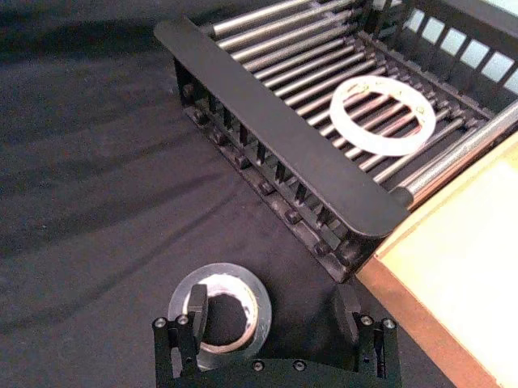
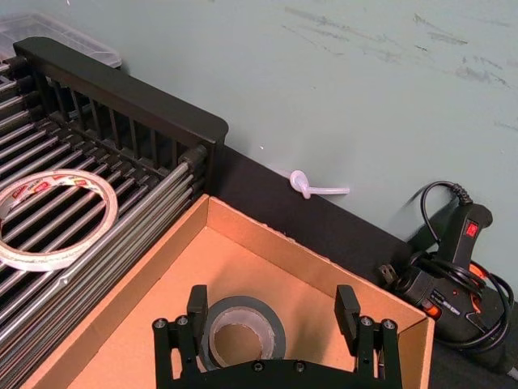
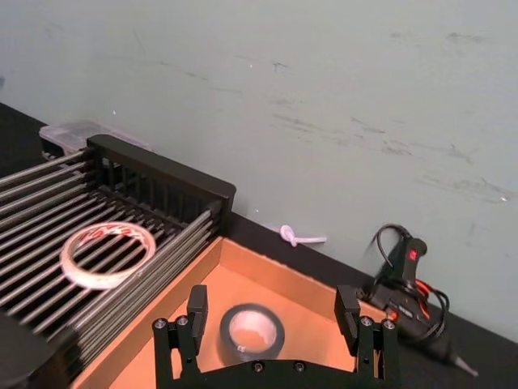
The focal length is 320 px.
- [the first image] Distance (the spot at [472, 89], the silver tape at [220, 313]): 32.3 centimetres
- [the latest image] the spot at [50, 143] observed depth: 48.3 centimetres
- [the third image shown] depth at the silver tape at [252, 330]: 31.6 centimetres
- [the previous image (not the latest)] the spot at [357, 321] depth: 16.0 centimetres
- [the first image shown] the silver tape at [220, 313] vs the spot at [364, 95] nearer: The silver tape at [220, 313]
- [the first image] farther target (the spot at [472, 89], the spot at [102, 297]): The spot at [472, 89]
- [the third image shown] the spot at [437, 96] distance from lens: 31.8 centimetres
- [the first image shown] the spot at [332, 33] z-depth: 35.0 centimetres
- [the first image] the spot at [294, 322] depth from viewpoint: 20.5 centimetres
